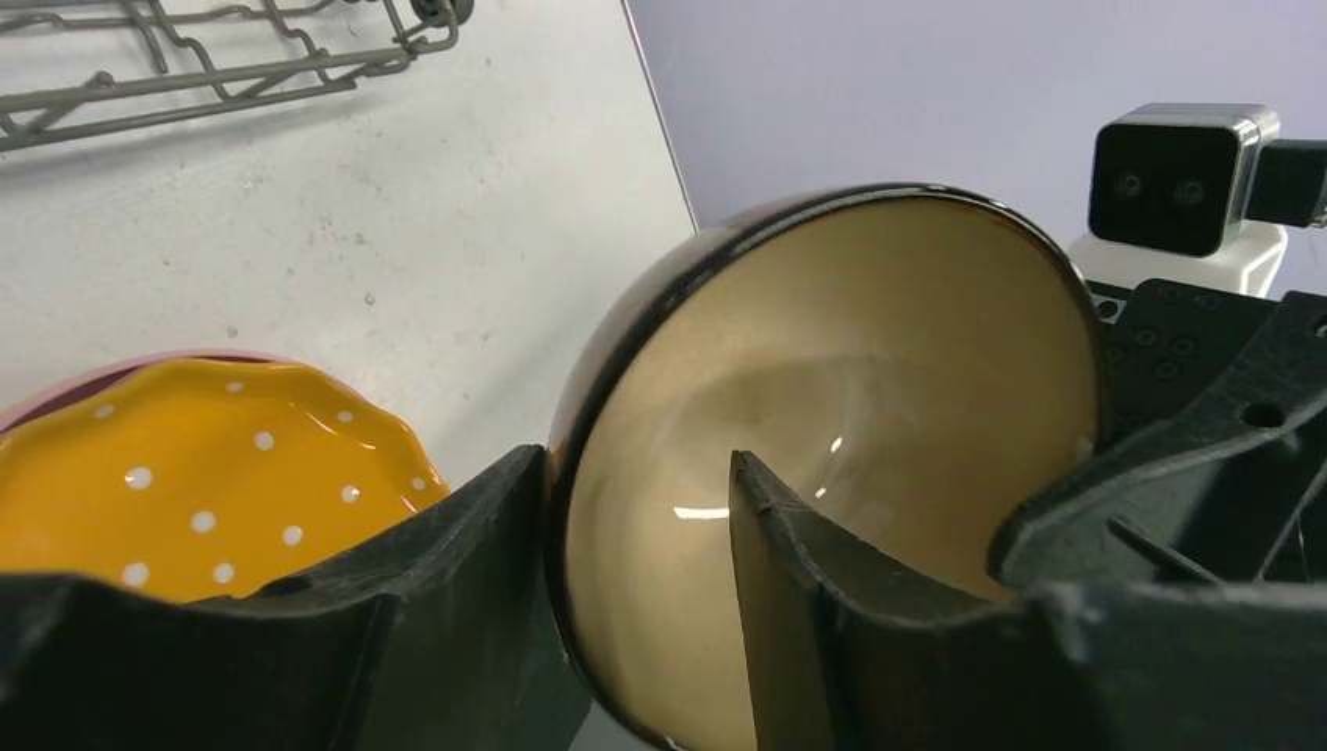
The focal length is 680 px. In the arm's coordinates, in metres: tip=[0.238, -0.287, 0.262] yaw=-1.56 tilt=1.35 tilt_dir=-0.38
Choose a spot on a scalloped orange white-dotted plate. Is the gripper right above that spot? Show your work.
Scalloped orange white-dotted plate: at (201, 481)
Where the gripper would land: (180, 490)
Gap right in the image: about 0.007 m
Gap up in the image: about 0.005 m
Image right, in the arm's axes = (cos(yaw), sin(yaw)) = (cos(-1.56), sin(-1.56)) = (0.011, -1.000)
Image up, in the arm's axes = (-sin(yaw), cos(yaw)) = (1.000, 0.011)
Move = gap right * image right + gap up * image up = 0.007 * (0.011, -1.000) + 0.005 * (1.000, 0.011) = (0.005, -0.007) m
New position = tip + move = (0.238, -0.287) + (0.005, -0.007) = (0.243, -0.294) m
Length of the move = sqrt(0.005^2 + (-0.007)^2) = 0.009 m
Lined up (within 0.02 m)? 0.009 < 0.02, so yes
